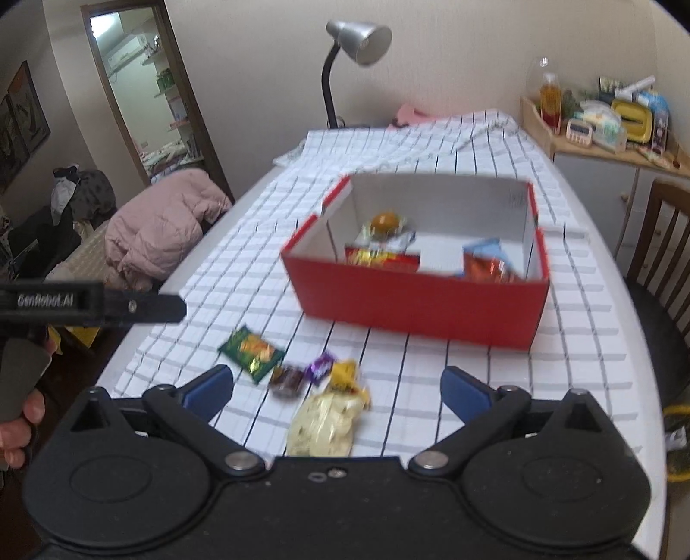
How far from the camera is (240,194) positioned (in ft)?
4.678

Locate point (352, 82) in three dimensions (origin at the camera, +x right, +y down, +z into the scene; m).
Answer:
(0.043, -0.737, 0.949)

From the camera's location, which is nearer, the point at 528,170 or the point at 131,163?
the point at 528,170

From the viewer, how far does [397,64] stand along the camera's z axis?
0.861 metres

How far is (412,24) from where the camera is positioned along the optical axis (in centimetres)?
74.3

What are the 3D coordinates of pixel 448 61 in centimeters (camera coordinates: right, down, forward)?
(35.3, -75.7, 80.3)

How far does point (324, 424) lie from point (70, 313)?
220mm

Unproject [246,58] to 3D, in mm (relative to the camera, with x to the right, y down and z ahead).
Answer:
(-356, -890, 941)

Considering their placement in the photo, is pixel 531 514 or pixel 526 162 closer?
pixel 531 514

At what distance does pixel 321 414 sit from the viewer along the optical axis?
0.904 ft

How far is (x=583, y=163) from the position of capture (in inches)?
23.81

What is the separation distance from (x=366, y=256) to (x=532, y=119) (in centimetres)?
78.5

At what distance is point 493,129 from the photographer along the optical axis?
0.713 m

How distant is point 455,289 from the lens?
0.913 feet

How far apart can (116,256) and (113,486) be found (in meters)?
1.270

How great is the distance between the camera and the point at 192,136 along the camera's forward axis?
9.127 feet

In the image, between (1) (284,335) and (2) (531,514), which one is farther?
(1) (284,335)

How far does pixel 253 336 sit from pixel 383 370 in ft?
0.561

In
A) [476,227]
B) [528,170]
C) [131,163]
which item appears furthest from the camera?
[131,163]

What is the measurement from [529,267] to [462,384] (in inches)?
11.85

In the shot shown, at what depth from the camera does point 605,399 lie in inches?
9.24

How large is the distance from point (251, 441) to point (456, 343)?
24.6 centimetres

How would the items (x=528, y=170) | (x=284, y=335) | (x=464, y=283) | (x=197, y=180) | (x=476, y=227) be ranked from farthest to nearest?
(x=197, y=180)
(x=528, y=170)
(x=476, y=227)
(x=284, y=335)
(x=464, y=283)
